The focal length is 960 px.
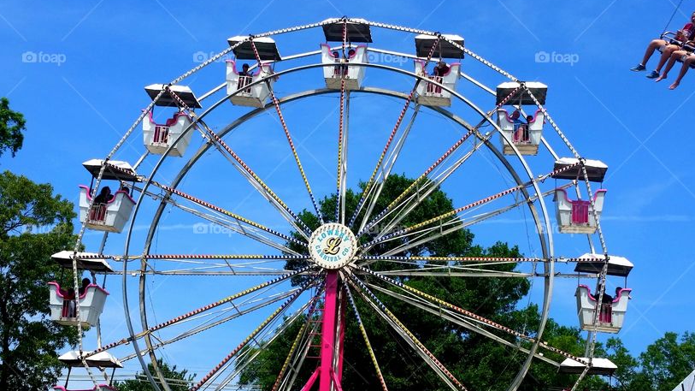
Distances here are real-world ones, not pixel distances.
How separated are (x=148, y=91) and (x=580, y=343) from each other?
34.6 m

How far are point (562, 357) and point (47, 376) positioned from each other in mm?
22153

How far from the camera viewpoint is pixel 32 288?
33.1 meters

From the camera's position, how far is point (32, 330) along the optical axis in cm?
3287

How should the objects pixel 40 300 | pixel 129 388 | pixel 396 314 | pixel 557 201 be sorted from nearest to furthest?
1. pixel 557 201
2. pixel 40 300
3. pixel 396 314
4. pixel 129 388

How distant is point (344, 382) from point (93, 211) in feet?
53.5

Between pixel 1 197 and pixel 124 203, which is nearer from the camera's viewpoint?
pixel 124 203

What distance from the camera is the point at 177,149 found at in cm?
2619

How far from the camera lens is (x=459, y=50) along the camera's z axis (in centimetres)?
2677

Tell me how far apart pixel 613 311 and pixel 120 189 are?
13.2 metres

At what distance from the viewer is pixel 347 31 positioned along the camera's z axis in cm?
2711

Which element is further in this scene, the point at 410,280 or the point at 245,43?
the point at 410,280

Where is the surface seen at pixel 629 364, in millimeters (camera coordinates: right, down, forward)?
(16682, 10009, 56451)

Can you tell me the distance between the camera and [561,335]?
5240 centimetres

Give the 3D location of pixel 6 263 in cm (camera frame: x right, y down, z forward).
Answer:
(-1165, 231, 3313)

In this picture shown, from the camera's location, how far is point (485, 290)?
4125 centimetres

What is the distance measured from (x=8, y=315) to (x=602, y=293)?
20215 millimetres

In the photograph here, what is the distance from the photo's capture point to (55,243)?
33285mm

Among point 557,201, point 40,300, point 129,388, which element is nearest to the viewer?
point 557,201

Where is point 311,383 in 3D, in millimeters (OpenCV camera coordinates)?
(-896, 4697, 24015)

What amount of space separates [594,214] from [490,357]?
1460 centimetres

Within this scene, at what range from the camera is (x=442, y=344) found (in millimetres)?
38058

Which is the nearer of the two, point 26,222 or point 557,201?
point 557,201
